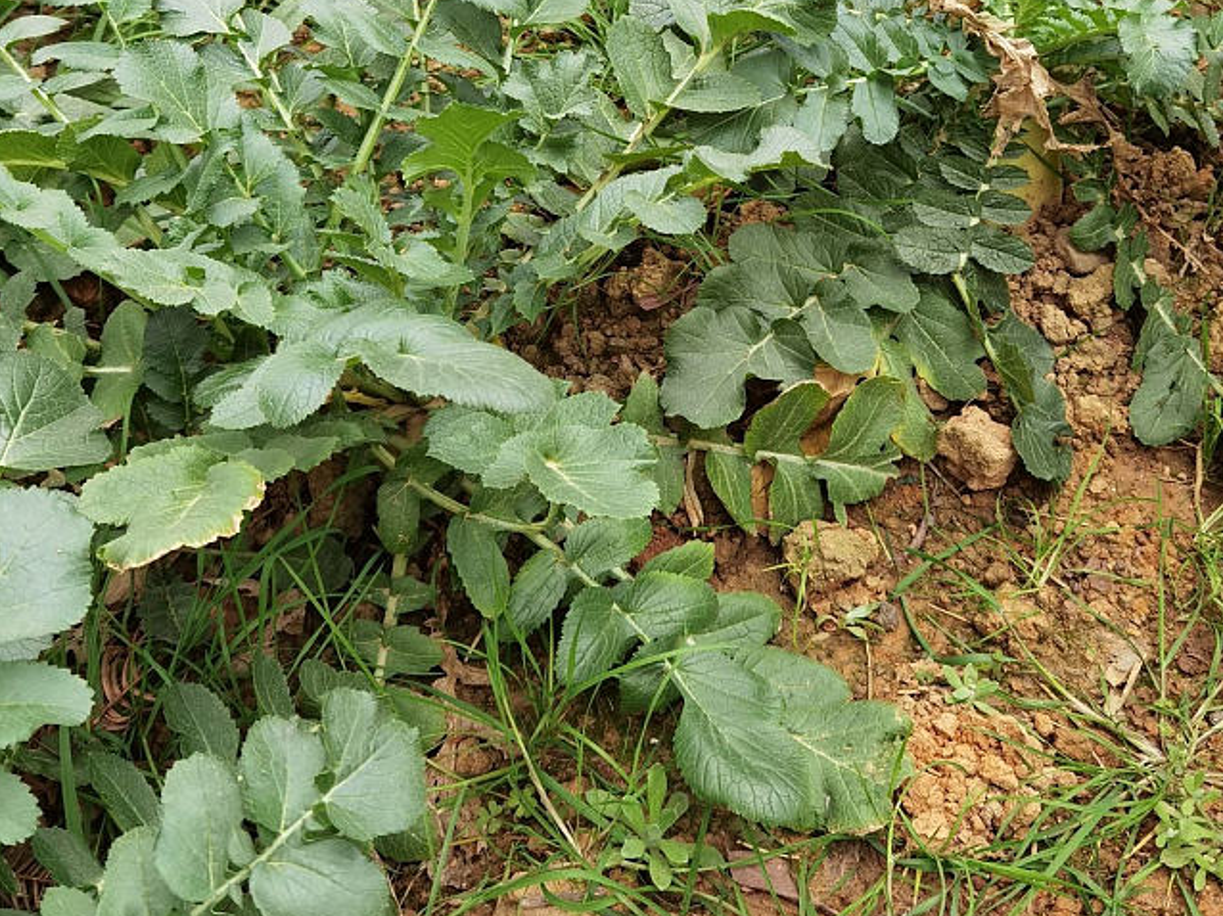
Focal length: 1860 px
Input: What is the distance between the camera and the serrated leaf at (171,501)? Report lengths in centimetres.
Output: around 79 centimeters
Input: What's the range from the camera to the broad green leaf at (840,740)? Report lengths in centimetres.
Output: around 87 centimeters
Input: Please report the distance between the lens and pixel (1078,859). Report lengths in centimetres.
Output: around 88 centimeters
Input: What's the distance from my viewpoint to pixel (949,389)? Report lengths in centimetres.
Output: around 100 centimeters
Input: How far from the camera would you say pixel (955,847) is? Report lengths in centimetres.
Output: around 88 centimeters
Input: How far does pixel (704,25) lie from the point of view of this shot? Report lengths in centimetres.
Output: around 96 centimeters
Input: How far apart are the broad green leaf at (840,740) and the serrated leaf at (171,501) in real space, point to point? Report lengths in centimetres.
Output: around 32 centimeters
Input: In three-dimensional space, how far apart are pixel (955,847) and pixel (949,389)? Report lengths in centimetres.
Output: around 24 centimeters
